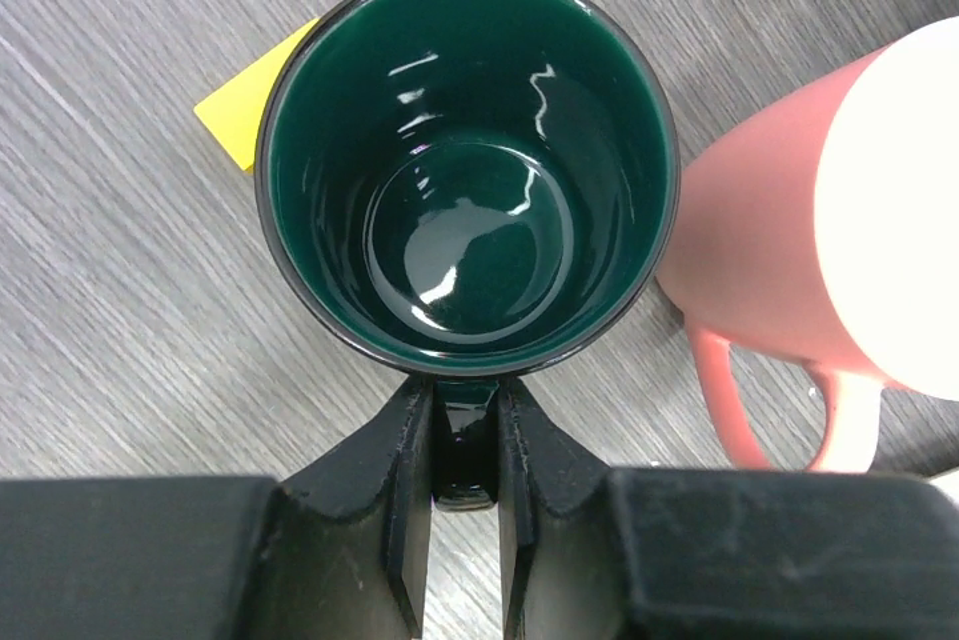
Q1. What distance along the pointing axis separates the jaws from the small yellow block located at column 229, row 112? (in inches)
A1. ~3.4 inches

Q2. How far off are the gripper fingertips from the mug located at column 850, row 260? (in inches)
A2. ~3.6 inches

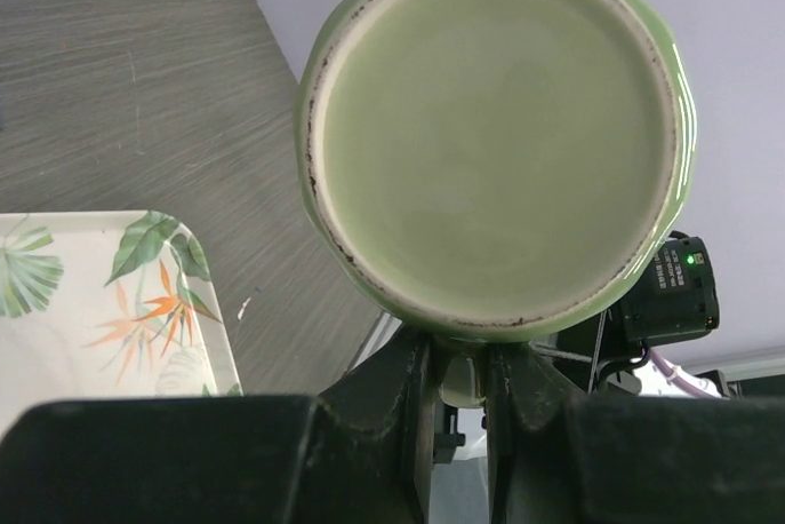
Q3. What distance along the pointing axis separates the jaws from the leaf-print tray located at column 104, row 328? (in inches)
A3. ~4.1 inches

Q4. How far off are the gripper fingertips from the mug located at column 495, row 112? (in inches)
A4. ~2.9 inches

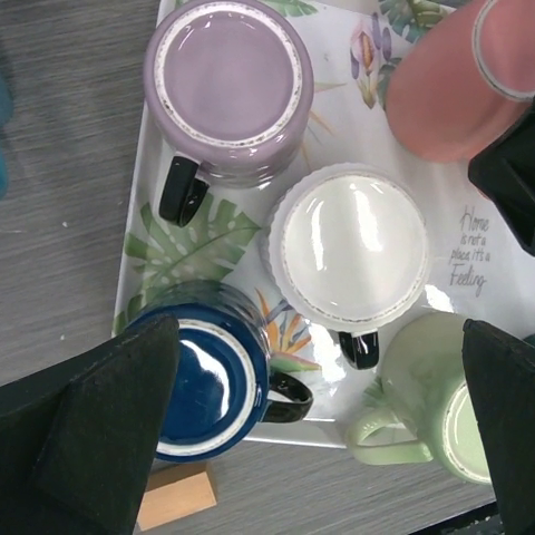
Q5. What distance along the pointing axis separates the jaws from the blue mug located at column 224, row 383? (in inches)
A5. ~1.2 inches

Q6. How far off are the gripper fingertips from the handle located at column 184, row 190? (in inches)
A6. ~5.4 inches

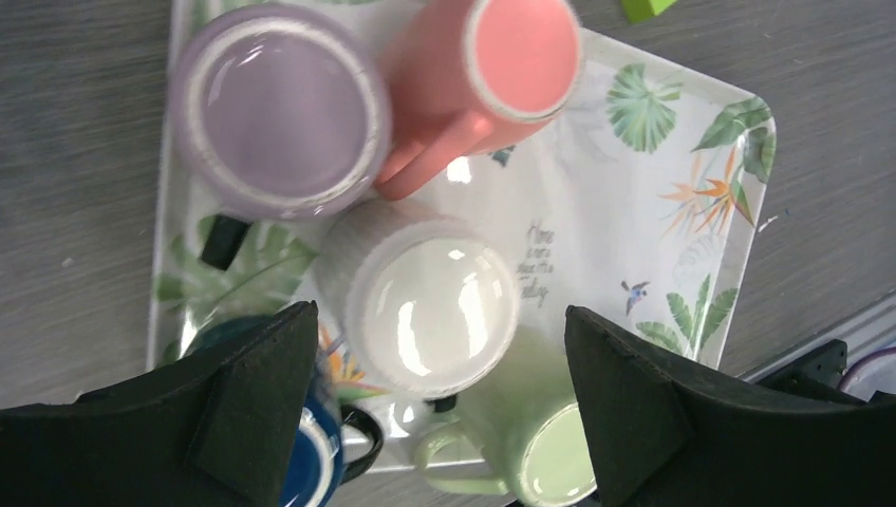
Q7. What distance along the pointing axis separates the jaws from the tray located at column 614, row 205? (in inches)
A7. ~6.7 inches

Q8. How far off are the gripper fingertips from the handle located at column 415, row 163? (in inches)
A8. ~3.5 inches

